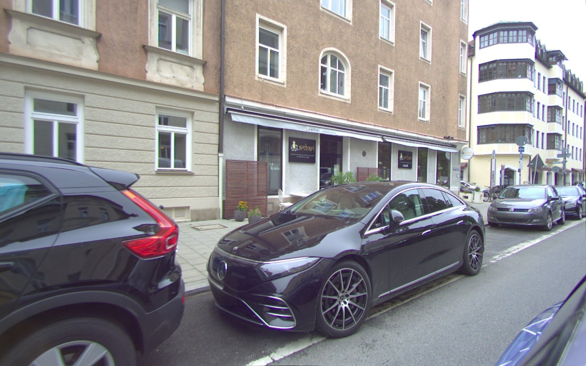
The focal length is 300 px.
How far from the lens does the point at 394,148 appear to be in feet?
51.7

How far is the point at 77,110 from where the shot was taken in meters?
7.51

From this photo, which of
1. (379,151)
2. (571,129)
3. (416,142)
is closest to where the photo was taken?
(379,151)

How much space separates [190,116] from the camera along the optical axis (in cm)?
926

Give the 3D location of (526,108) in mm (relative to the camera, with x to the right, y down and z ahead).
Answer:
(23904, -6921, 30570)

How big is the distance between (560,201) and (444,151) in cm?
1060

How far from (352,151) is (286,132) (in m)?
3.84

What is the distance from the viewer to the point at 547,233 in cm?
889

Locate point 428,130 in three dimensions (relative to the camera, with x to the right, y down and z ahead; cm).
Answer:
(816, -276, 1778)

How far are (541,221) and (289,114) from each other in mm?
8758

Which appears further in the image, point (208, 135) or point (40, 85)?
point (208, 135)

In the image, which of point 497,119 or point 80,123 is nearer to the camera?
point 80,123

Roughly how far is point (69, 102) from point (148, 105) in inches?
69.2

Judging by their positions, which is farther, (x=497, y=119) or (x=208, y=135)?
(x=497, y=119)

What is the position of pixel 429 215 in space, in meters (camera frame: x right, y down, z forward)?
(1.89, 0.46, 4.06)

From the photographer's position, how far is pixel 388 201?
3.79m

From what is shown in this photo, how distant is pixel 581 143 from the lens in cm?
4675

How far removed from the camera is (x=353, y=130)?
43.5 ft

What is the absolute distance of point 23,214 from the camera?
60.9 inches

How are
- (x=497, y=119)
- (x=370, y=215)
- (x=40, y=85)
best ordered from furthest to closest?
(x=497, y=119)
(x=40, y=85)
(x=370, y=215)

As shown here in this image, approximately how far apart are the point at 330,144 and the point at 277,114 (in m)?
5.10

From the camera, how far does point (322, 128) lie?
12.1 metres

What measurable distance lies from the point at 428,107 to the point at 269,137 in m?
10.3
